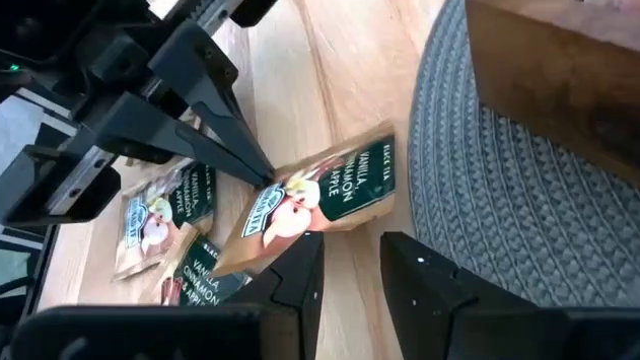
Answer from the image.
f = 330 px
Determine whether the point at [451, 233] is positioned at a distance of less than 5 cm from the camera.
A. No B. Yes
A

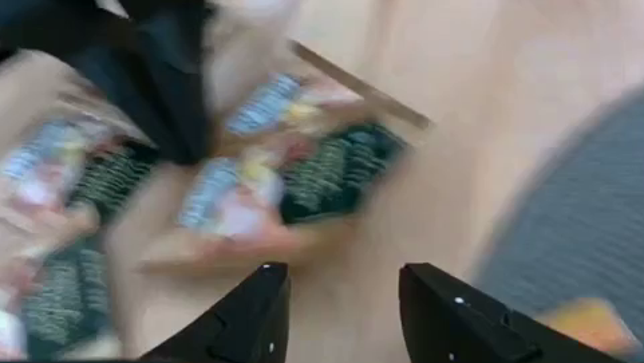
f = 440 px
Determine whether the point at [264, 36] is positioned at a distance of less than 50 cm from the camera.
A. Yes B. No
A

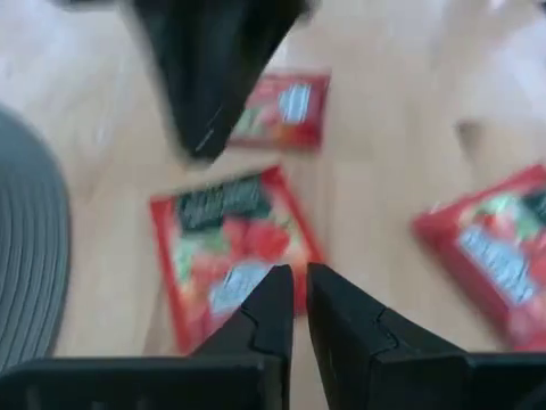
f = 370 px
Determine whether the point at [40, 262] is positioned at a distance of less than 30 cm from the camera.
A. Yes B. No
A

